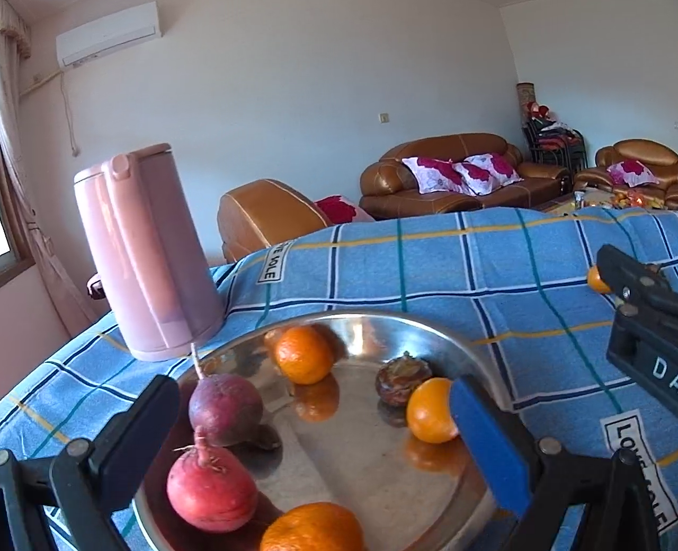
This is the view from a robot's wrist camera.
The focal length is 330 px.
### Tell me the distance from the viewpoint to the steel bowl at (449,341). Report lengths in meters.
0.212 m

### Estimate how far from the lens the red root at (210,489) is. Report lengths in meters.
0.119 m

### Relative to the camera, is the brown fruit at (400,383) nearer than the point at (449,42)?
yes

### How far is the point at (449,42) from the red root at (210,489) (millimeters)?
4008 mm

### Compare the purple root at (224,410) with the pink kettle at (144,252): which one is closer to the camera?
the purple root

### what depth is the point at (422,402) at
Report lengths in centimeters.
17.3 cm

